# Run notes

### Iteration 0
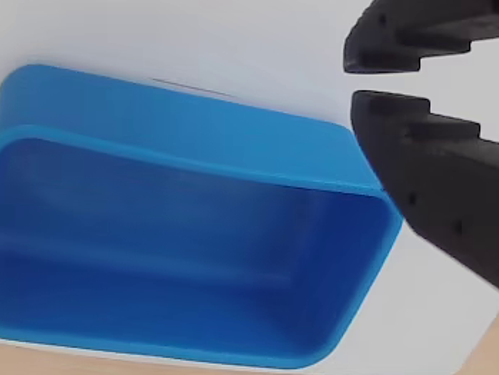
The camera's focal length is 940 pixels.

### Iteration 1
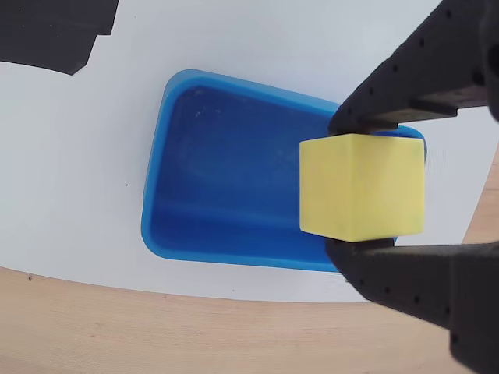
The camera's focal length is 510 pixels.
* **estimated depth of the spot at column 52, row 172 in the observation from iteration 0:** 352 mm
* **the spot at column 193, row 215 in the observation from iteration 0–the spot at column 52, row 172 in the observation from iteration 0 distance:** 61 mm
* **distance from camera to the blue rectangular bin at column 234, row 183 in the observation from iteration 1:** 251 mm
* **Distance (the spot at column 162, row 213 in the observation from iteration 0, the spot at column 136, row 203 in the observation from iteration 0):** 12 mm
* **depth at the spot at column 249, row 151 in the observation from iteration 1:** 247 mm
